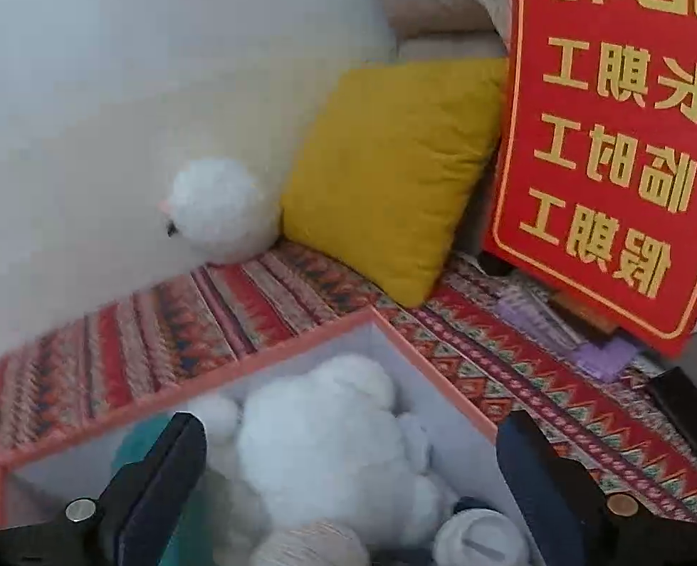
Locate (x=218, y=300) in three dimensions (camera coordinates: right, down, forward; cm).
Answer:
(-18.7, 2.5, 62.2)

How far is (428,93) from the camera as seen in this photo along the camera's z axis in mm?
590

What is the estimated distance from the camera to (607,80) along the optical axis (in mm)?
384

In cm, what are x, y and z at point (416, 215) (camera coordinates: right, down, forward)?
(8.8, -8.9, 57.3)

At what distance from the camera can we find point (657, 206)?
1.237 ft

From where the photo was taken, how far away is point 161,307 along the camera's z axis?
0.63 meters

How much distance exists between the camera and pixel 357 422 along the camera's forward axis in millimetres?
294

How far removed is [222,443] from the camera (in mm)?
296

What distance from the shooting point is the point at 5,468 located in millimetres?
240

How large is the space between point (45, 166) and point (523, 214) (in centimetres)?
71.3

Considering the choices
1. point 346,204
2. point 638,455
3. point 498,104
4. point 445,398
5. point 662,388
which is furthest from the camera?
point 346,204

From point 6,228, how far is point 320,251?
0.54 metres

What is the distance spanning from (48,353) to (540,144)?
0.74 meters

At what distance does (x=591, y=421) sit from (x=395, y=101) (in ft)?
1.67

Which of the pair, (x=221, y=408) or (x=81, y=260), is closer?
(x=221, y=408)

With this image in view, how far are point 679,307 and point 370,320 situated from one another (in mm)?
328

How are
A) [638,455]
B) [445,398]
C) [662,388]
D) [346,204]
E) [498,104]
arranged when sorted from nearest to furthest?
[445,398] → [638,455] → [662,388] → [498,104] → [346,204]

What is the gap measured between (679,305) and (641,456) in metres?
0.16

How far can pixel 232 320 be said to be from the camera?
1.881 ft

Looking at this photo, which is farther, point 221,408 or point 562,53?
point 562,53

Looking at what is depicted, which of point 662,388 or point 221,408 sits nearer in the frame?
point 221,408

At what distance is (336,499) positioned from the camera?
0.26 m

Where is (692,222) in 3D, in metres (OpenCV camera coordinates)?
(0.344, -0.065, 0.346)
